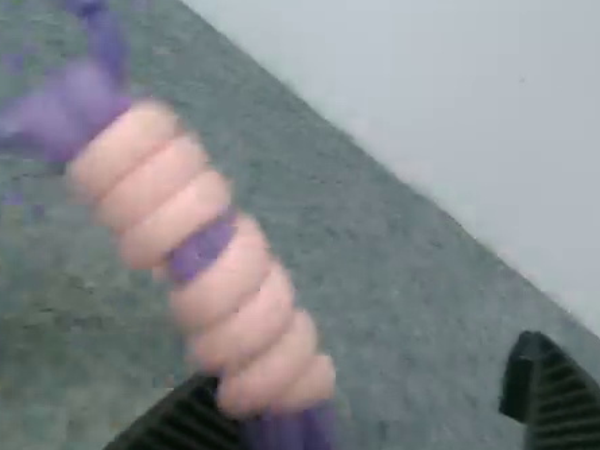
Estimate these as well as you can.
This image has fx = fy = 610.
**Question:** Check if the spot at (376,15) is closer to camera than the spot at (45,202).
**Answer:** No.

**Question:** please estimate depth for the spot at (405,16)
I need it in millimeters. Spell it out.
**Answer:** Three hundred eighty-nine millimetres.

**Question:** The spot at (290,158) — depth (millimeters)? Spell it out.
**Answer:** Four hundred seven millimetres.

